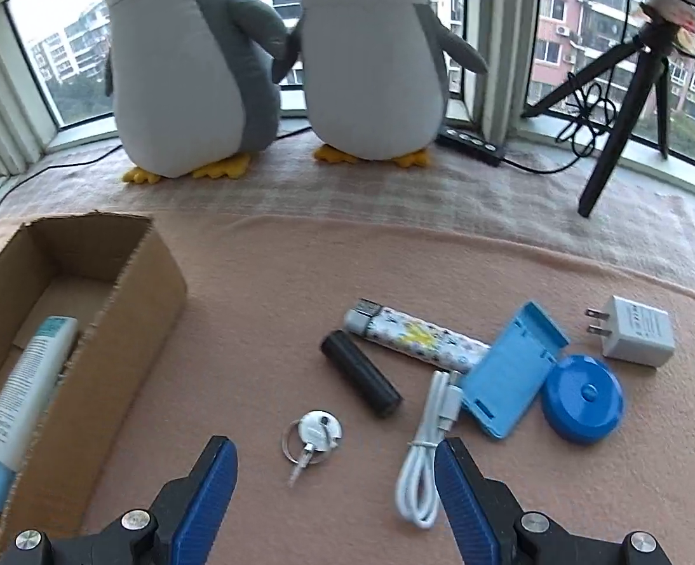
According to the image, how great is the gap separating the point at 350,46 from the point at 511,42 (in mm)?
145

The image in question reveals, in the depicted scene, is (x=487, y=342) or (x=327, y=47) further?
(x=327, y=47)

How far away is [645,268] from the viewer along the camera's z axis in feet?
0.821

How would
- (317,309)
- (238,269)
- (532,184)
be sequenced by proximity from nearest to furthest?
(317,309) → (238,269) → (532,184)

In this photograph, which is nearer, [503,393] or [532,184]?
[503,393]

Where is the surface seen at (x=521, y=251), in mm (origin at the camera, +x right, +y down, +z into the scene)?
(122, -25, 259)

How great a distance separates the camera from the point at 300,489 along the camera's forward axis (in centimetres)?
16.9

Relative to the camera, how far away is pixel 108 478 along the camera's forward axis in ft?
0.564

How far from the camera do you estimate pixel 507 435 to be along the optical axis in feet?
0.586

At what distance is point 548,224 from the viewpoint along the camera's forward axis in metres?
0.282

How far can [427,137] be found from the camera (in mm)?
318

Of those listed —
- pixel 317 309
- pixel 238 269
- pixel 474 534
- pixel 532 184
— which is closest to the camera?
pixel 474 534

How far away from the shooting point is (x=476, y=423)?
18.4 centimetres

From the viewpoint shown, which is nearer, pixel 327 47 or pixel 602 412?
pixel 602 412

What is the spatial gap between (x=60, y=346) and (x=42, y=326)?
0.101 ft

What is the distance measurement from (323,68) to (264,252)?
0.160 m

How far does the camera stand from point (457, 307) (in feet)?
0.763

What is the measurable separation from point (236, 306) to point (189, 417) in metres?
0.078

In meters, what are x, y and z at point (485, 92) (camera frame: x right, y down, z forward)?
(0.135, -0.192, 0.341)

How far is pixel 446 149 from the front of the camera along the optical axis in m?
0.360

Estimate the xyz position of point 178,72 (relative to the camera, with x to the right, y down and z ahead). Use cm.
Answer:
(-14.2, -18.9, 28.4)

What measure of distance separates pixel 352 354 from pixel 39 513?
18.4 centimetres

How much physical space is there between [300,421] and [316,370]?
0.031m
